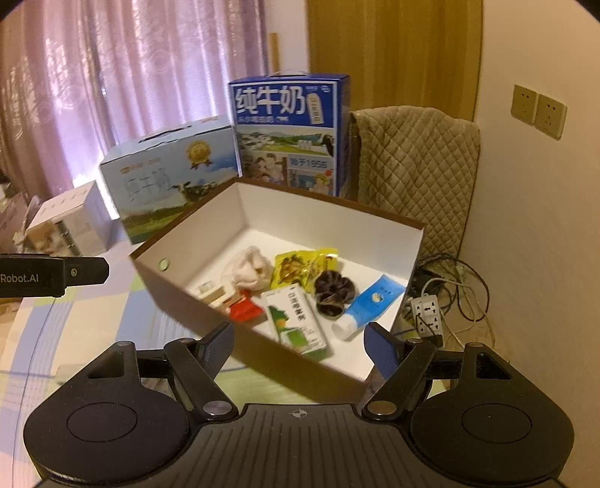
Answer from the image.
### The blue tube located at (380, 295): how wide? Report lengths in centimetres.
4.2 cm

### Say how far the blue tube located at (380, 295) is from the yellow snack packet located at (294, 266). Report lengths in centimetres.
Straight line: 14.2 cm.

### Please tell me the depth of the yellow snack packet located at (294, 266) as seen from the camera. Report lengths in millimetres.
Its depth is about 452 mm.

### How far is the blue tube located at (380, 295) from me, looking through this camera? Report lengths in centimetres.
Around 41.5 cm.

